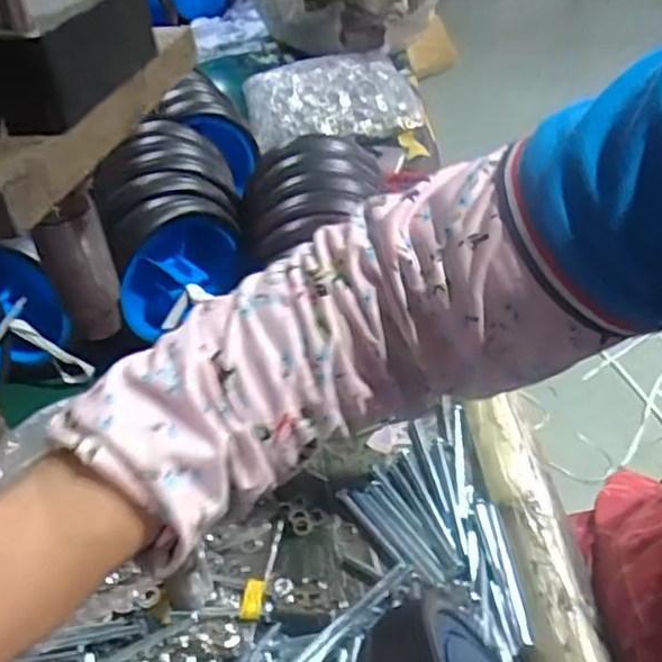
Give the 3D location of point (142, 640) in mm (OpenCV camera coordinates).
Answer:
(-106, 174, 397)

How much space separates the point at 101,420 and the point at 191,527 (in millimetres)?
55

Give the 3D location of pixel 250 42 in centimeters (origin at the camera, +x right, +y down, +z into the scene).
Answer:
(-15.0, -53.5, 128.5)

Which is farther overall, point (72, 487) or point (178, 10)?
point (178, 10)

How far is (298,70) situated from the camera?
98.0 cm

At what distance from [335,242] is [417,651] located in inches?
6.65

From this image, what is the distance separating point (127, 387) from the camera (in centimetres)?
29.0

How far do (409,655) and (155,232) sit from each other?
39.3 centimetres

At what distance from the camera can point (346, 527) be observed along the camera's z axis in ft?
1.541

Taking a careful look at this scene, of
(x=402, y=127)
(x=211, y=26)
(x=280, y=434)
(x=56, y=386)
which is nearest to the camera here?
(x=280, y=434)

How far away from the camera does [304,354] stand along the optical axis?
29.8 centimetres

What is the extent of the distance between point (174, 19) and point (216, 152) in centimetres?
83.2

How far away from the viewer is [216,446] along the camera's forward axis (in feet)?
0.916

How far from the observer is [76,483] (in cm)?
27.2

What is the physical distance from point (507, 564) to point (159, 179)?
40.2 centimetres

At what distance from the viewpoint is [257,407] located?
0.294 meters

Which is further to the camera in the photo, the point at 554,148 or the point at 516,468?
the point at 516,468

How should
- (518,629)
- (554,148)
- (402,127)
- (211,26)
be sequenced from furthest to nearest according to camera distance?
(211,26) → (402,127) → (518,629) → (554,148)

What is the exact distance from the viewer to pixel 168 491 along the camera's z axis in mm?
271

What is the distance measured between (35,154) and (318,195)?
0.369 metres

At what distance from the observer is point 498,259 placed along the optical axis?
27.4cm

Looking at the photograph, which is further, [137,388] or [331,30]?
[331,30]

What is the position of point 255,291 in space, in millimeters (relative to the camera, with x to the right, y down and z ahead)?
(-34, -18, 313)
